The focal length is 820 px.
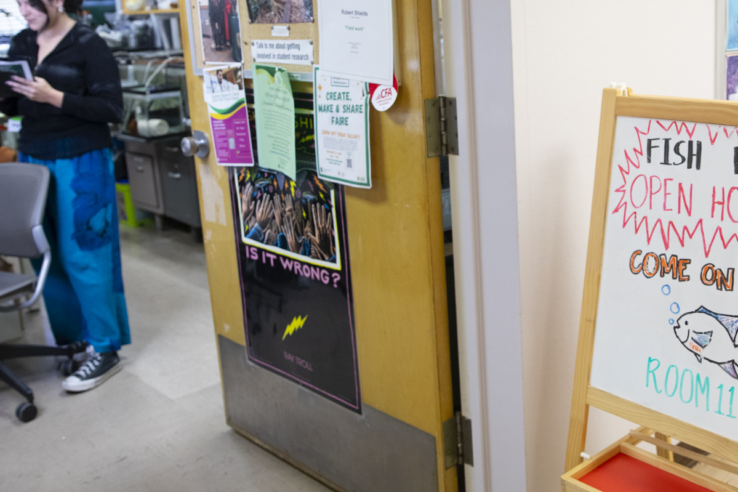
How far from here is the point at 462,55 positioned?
5.53 feet

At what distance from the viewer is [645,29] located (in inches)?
73.6

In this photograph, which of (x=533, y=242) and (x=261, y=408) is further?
(x=261, y=408)

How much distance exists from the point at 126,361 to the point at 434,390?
1.85 meters

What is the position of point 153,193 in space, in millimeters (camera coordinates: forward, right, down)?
(5099, -1292, -318)

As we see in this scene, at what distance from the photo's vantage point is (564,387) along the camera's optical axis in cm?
189

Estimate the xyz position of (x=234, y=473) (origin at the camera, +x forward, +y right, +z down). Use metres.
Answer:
(2.52, -0.40, 0.67)

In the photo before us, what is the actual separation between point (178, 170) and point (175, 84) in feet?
1.65

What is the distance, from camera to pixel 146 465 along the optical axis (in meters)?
2.61

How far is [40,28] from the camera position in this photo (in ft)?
10.0

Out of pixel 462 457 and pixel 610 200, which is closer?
pixel 610 200

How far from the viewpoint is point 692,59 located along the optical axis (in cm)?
201

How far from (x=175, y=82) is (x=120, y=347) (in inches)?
78.5

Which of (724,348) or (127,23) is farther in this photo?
(127,23)

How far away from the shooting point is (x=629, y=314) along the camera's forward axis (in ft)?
5.13

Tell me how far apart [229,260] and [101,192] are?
855 millimetres

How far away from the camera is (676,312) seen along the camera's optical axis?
1.49 m

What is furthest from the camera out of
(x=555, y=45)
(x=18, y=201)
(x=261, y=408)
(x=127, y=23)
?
(x=127, y=23)

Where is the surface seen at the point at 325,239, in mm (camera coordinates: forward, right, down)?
(2135, -110, -18)

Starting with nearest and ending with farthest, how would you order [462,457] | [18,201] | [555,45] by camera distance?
[555,45], [462,457], [18,201]

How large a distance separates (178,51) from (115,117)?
242 centimetres

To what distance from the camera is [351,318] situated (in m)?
2.13

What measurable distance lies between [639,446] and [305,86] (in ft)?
4.07
